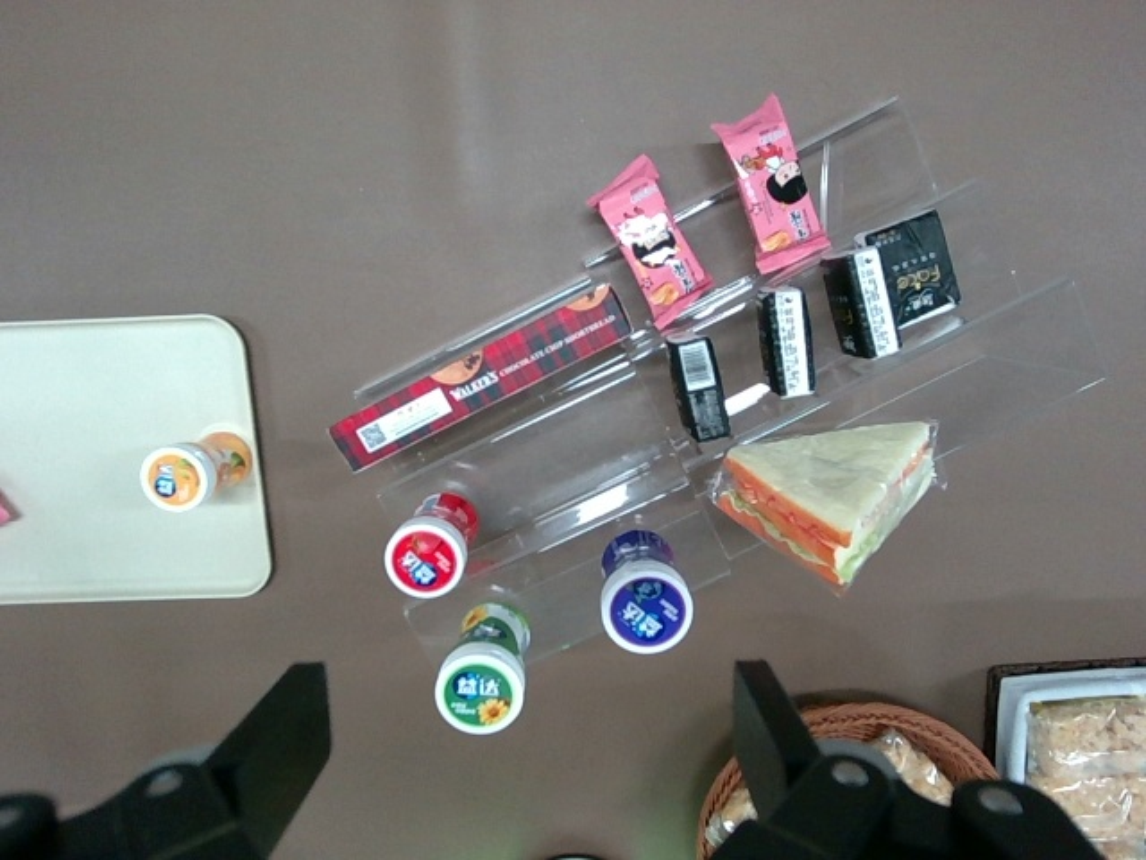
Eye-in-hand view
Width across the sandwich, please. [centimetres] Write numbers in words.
Twelve centimetres.

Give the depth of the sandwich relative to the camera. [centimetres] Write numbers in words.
Forty centimetres.

